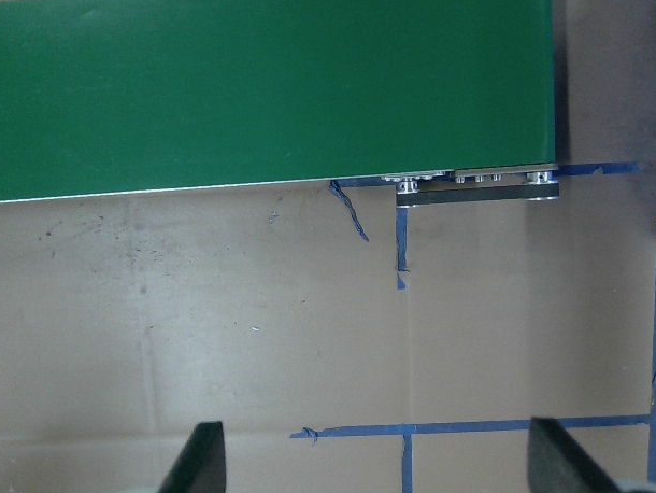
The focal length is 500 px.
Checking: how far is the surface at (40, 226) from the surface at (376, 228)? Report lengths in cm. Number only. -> 31.4
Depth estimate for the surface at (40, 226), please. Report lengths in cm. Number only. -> 47.2
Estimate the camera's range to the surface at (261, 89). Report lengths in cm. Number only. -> 38.1
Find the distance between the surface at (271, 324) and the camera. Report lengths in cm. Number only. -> 47.4
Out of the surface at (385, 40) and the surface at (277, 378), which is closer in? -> surface at (385, 40)
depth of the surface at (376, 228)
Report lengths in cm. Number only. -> 46.0
